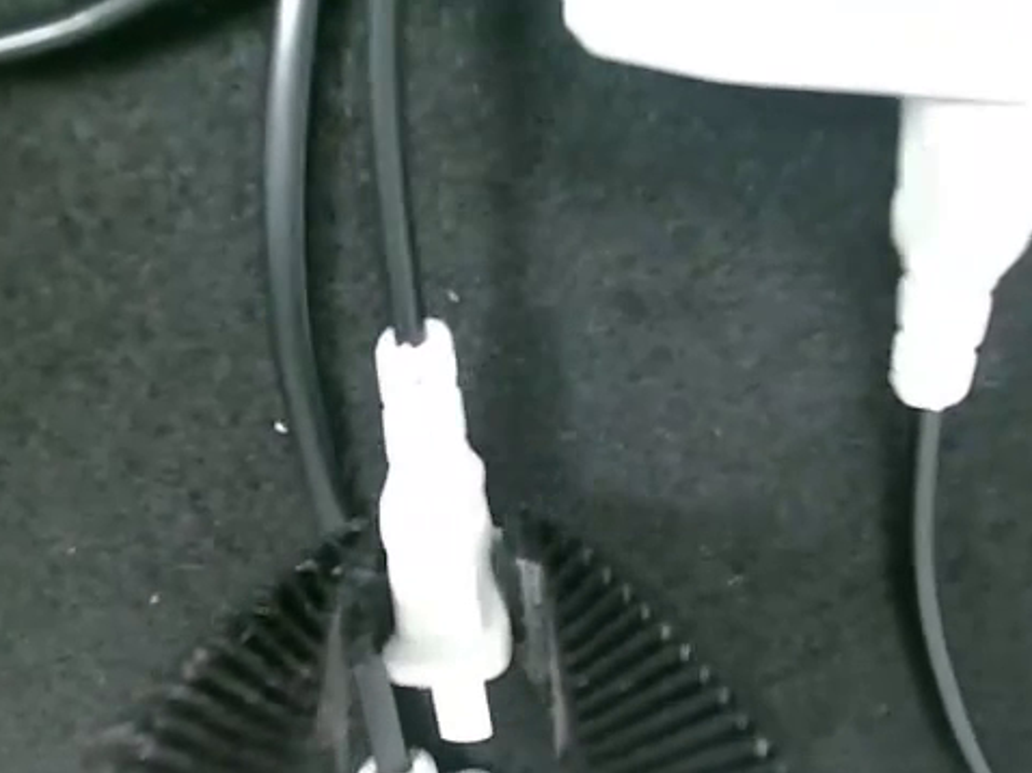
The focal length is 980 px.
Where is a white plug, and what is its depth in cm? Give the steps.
Location: (432, 439)
Edges: (381, 533), (491, 528)
Apparent size = sqrt((491 - 381)^2 + (533 - 528)^2) = 110 px
Physical size: about 1.4 cm
Depth = focal length * physical size / apparent size = 980 * 1.4 / 110 = 12.5 cm
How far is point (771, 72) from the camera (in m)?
0.088
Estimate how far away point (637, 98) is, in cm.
11.2
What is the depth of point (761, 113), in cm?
11.3
